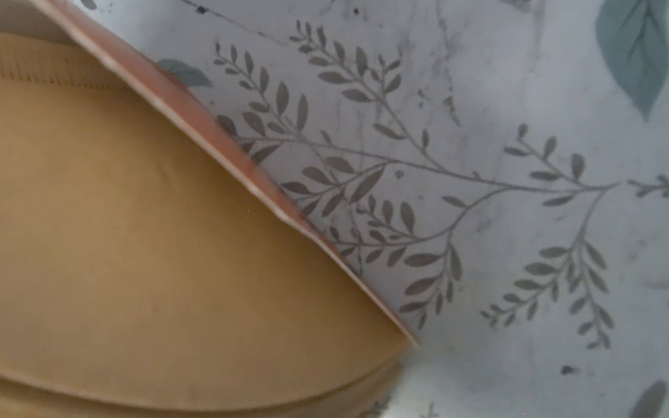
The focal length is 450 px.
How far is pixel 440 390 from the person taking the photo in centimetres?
12.3

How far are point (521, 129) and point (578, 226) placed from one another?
0.026 m

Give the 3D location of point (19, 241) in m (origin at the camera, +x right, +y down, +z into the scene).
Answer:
(-0.048, 0.005, 0.064)

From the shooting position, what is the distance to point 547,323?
11.9 centimetres

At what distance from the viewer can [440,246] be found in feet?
0.409

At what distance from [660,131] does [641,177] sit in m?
0.011

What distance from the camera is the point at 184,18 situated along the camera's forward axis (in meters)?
0.142

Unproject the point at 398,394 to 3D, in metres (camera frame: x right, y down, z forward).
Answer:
(0.016, 0.048, 0.125)

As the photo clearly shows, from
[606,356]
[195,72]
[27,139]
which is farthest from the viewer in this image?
[195,72]

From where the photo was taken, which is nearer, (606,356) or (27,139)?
(27,139)

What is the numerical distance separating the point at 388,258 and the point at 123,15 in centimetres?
11.3

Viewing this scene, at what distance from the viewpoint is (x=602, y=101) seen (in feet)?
0.394

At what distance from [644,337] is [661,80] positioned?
0.057 metres

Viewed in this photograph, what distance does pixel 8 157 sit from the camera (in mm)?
73

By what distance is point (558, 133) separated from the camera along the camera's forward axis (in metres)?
0.121

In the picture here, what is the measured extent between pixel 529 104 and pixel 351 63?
0.156ft

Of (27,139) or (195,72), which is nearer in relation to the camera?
(27,139)

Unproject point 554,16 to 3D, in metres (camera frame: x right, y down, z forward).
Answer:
(0.053, -0.045, 0.123)

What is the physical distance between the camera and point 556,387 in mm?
118

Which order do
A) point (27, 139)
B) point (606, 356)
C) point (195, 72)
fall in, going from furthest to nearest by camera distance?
point (195, 72) > point (606, 356) > point (27, 139)

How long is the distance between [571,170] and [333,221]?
0.199 ft

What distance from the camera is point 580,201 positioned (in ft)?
0.392

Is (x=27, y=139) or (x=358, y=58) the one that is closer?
(x=27, y=139)
